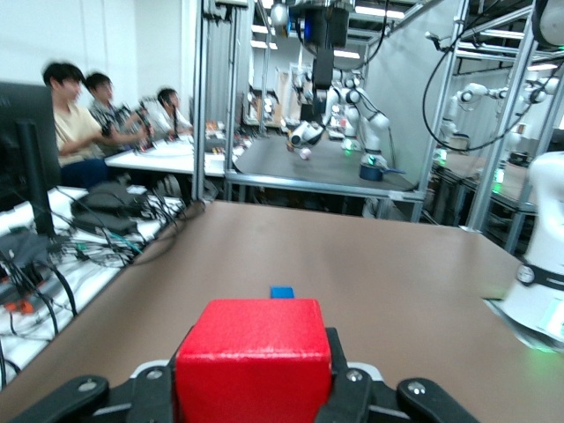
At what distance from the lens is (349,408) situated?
9.3 cm

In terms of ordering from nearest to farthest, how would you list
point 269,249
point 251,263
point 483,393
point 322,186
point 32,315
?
point 483,393, point 32,315, point 251,263, point 269,249, point 322,186

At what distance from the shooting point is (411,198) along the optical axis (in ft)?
7.144

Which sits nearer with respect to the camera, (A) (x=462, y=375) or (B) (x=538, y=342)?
(A) (x=462, y=375)

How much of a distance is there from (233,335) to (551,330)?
2.894 feet

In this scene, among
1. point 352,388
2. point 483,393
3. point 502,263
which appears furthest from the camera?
point 502,263

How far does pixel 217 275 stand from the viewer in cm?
90.3

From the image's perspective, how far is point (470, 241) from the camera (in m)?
1.348

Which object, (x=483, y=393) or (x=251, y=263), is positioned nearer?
(x=483, y=393)

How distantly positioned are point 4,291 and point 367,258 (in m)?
0.932

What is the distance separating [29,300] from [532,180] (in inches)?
45.32

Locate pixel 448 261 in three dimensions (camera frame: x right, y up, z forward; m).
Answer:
(0.544, -0.153, 1.133)

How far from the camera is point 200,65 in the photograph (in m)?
1.349

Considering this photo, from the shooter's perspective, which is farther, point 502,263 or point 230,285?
point 502,263

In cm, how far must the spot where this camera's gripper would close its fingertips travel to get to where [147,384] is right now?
6.5

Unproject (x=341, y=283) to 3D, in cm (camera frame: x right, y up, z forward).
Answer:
(15.3, -18.4, 92.4)

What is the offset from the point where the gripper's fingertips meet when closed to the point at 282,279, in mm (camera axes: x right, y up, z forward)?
(4, -110, 750)

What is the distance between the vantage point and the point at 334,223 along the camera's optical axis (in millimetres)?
1405

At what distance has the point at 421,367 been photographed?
0.637 m

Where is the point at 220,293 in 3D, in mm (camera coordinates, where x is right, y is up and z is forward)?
(-154, -187, 824)

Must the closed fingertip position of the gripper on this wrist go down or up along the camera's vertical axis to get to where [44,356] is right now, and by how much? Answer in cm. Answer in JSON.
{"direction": "down", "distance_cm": 17.9}

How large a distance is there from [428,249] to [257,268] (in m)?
0.648

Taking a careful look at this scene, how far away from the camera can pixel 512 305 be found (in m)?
0.823

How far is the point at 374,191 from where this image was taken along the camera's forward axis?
2.148 metres

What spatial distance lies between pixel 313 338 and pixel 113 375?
567mm

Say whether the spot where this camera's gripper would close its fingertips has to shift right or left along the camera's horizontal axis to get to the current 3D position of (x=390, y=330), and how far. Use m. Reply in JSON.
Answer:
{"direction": "right", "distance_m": 0.241}

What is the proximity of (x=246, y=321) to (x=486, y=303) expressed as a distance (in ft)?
3.134
